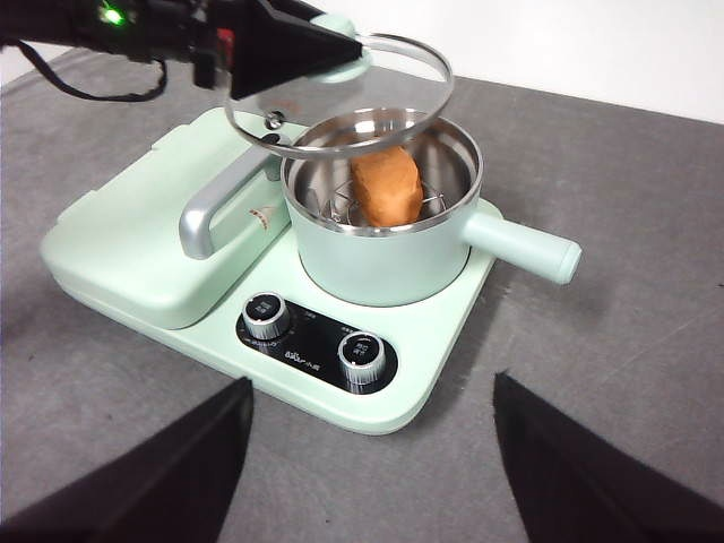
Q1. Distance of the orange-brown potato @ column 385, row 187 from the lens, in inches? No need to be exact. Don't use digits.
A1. Fifteen inches.

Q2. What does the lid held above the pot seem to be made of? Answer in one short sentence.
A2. It seems to be made of clear glass with a metal rim.

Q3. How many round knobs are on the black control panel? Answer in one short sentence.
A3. There are two round knobs on the panel.

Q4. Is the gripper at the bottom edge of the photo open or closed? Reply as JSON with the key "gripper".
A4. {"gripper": "open"}

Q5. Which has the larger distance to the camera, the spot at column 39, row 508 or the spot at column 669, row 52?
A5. The spot at column 669, row 52.

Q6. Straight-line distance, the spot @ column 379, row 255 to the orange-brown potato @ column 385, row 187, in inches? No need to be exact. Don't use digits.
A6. Two inches.

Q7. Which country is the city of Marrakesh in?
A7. Morocco

